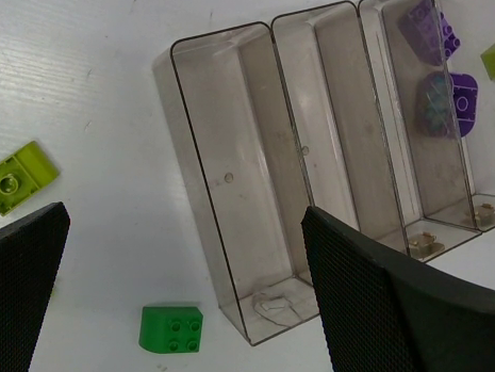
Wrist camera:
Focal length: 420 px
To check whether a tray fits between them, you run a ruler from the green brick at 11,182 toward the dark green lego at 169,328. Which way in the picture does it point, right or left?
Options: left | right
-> right
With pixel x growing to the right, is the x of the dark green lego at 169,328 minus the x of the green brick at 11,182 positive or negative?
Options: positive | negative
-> positive
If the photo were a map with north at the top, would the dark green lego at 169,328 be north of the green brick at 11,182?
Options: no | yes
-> no
